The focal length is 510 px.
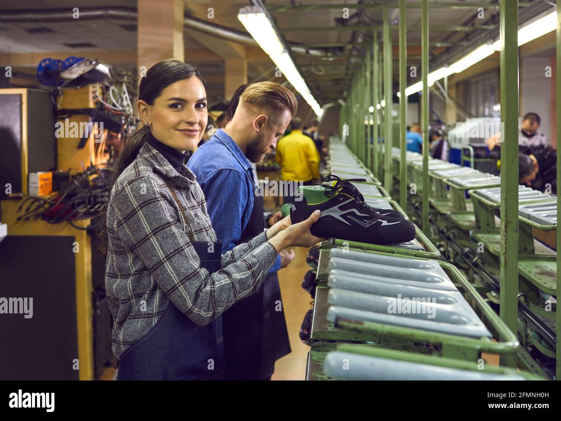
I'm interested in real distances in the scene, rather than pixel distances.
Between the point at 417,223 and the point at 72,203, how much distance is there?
334cm

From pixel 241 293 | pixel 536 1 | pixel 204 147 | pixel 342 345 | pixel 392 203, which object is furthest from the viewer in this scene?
pixel 536 1

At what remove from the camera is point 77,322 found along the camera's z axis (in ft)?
10.3

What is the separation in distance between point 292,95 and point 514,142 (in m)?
1.02

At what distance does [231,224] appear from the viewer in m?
1.95

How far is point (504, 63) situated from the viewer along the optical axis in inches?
62.4

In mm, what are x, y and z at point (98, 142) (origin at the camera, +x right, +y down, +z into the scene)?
(-1488, -556, 4206)

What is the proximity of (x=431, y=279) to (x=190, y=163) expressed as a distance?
1.24m

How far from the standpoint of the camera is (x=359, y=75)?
11.9 metres

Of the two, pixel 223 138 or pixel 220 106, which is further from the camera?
pixel 220 106

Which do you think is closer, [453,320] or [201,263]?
[453,320]

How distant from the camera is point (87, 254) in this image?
3149 millimetres

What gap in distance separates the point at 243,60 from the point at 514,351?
1311 cm

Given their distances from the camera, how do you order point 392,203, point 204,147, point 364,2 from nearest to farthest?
point 204,147 → point 392,203 → point 364,2

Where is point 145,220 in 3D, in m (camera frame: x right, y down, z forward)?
(-0.35, 0.03, 1.35)

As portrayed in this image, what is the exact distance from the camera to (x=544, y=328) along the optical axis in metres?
1.88

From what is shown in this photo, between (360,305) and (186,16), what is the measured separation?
7817mm

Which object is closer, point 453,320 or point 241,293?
point 453,320

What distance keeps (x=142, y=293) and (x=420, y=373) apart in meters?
0.84

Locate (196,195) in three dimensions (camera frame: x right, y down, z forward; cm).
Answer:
(-27, -5, 164)

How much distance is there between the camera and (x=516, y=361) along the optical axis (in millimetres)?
1667

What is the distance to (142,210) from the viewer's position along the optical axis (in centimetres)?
136

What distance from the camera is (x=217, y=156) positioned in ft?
6.73
